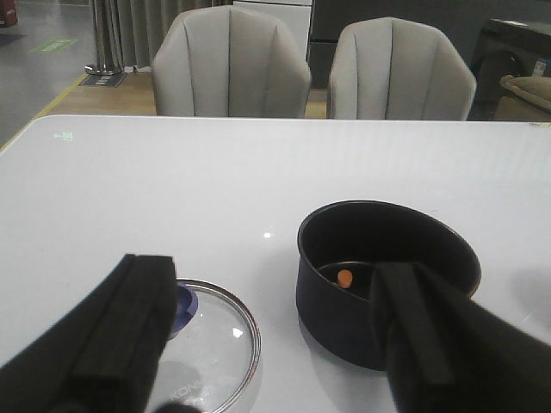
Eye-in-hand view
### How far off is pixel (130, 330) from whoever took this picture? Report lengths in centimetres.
8.2

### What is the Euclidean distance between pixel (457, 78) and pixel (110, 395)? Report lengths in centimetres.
144.8

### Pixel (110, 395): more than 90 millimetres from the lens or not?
No.

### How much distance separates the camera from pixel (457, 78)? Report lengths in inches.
52.6

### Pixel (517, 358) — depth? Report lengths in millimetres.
70

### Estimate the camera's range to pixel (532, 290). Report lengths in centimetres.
49.5

